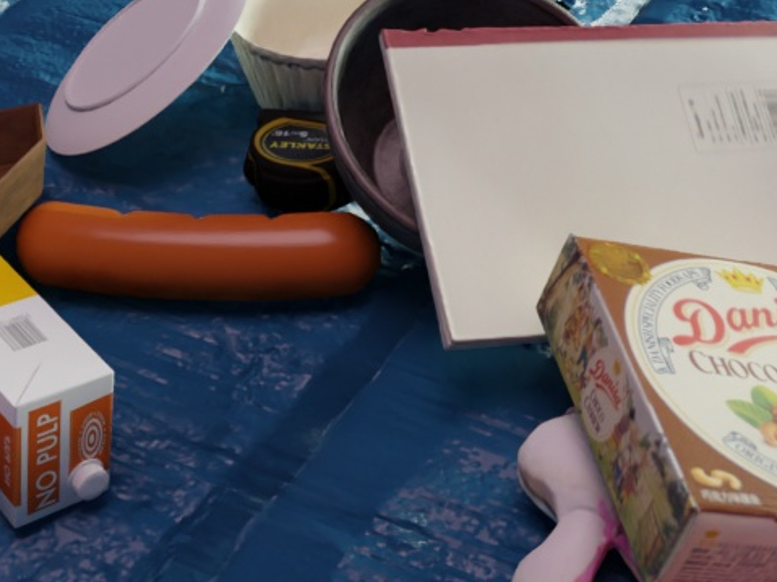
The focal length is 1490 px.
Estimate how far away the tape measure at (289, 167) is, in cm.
72.6
